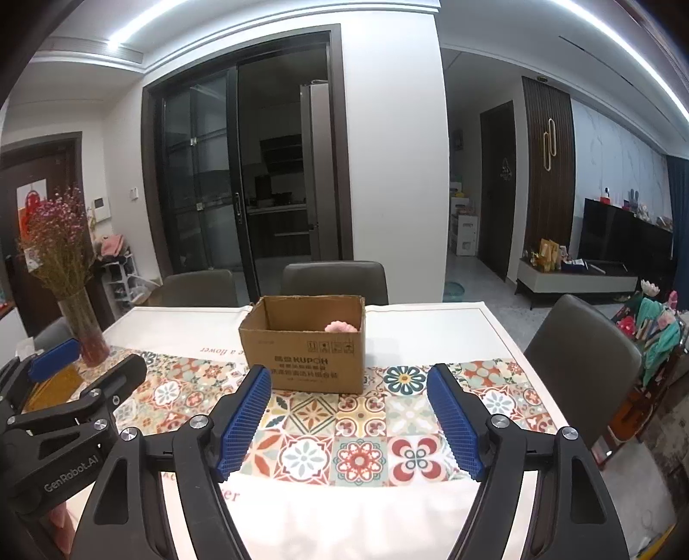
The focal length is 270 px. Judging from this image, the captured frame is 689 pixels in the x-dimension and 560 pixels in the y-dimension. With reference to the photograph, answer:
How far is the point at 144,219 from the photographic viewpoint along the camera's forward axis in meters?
1.533

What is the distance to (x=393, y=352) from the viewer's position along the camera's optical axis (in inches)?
24.17

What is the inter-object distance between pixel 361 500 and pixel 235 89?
80.99 inches

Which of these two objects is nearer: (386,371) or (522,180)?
(386,371)

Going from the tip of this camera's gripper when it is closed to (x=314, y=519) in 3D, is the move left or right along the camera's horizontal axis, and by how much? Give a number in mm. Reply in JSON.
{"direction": "left", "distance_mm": 49}

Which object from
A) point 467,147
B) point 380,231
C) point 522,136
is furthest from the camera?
point 467,147

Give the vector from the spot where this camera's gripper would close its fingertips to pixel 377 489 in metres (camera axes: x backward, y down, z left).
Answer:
(-0.183, 0.244, -0.041)

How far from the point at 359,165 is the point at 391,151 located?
201mm

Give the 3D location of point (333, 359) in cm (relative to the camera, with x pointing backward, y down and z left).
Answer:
(-45.8, 11.1, 2.8)

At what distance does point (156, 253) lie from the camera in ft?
5.441

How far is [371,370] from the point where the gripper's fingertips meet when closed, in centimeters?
45.1

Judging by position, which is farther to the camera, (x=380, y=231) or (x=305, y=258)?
(x=305, y=258)

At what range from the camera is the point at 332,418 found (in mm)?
447

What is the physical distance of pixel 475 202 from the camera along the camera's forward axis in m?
3.299

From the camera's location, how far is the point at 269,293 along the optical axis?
2638mm

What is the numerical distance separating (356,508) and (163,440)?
336 mm

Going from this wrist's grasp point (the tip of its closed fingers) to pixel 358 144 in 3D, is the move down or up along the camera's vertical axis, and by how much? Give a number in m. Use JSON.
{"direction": "up", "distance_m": 0.887}

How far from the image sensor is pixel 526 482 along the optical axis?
26.6 centimetres

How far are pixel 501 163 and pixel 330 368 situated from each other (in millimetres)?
3196

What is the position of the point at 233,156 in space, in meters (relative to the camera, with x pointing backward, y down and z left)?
(-1.438, -0.912, 0.752)

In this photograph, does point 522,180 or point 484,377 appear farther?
point 522,180

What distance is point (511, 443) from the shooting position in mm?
66

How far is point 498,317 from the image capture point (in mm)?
2018

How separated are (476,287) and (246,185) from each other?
332.3cm

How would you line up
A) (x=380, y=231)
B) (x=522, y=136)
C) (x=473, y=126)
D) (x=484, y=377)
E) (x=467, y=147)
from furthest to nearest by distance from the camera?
(x=467, y=147) > (x=473, y=126) > (x=522, y=136) > (x=380, y=231) > (x=484, y=377)

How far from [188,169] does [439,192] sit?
170.1cm

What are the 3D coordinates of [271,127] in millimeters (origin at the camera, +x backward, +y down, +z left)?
(-2978, -2309, 1053)
